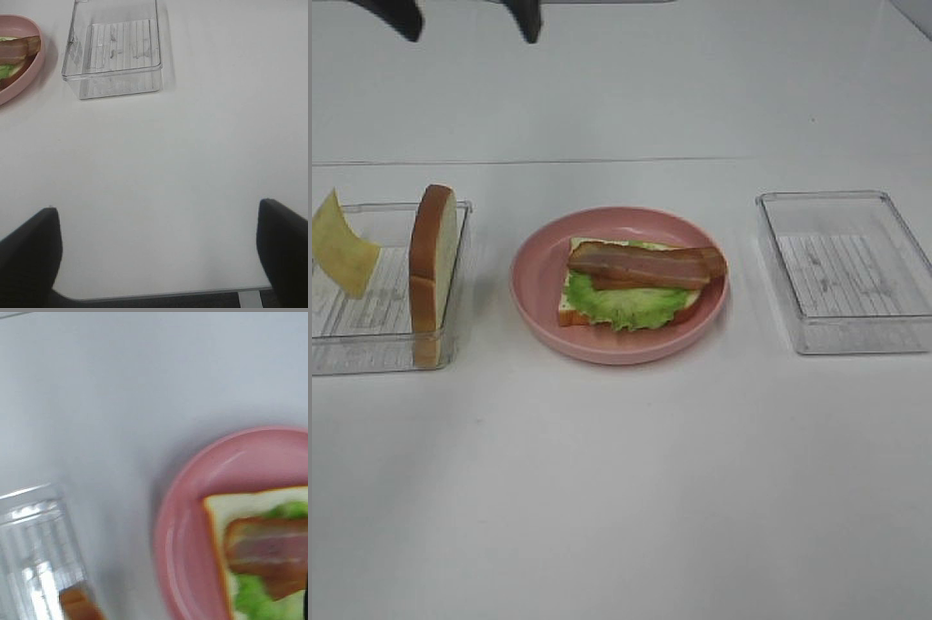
Would you need to slide right to line up with the tray at (12, 558)? Answer: Nope
Would you need to slide right to line up with the plate at (183, 541)? Answer: Yep
fingertips to the plate at (183, 541), forward component along the gripper's axis only, in cm? Answer: 20.9
